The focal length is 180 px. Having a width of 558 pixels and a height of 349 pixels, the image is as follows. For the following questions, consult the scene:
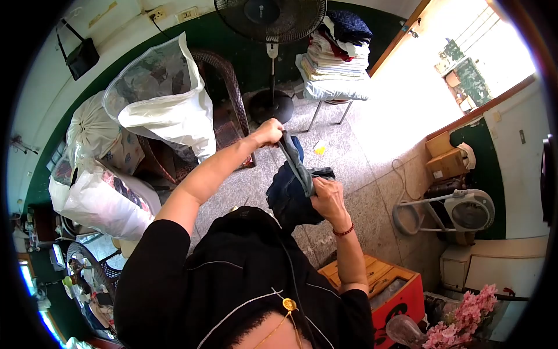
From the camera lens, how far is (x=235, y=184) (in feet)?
4.430

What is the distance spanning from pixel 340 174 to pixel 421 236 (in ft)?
3.641

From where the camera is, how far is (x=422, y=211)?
140.0 cm

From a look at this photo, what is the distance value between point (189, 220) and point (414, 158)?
2124 mm

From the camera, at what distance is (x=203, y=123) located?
0.781 m

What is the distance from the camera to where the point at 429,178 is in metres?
1.561

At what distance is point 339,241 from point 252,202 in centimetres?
106.4

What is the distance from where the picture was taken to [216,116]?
1037 millimetres

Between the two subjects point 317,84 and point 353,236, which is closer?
point 353,236

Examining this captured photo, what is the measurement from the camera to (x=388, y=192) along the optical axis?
1.497 m

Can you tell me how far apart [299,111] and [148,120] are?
132.1 cm

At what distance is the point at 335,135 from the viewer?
59.80 inches

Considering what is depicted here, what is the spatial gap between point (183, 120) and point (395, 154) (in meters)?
1.856

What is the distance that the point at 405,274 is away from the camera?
61.3cm

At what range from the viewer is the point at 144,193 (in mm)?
802

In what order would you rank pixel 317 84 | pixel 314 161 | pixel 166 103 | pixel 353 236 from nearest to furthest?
pixel 353 236, pixel 166 103, pixel 317 84, pixel 314 161

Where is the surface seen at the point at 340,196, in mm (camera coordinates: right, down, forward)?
(126, 33, 374)

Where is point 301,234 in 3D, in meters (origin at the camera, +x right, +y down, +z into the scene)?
(0.147, 0.423, 1.362)

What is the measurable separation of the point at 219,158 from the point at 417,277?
86.9 cm

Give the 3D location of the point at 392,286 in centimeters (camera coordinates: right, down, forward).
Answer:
(52.6, 50.2, 62.3)

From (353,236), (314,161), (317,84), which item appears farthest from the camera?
(314,161)

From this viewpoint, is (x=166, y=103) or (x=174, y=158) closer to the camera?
(x=166, y=103)

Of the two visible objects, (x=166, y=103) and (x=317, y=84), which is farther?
(x=317, y=84)
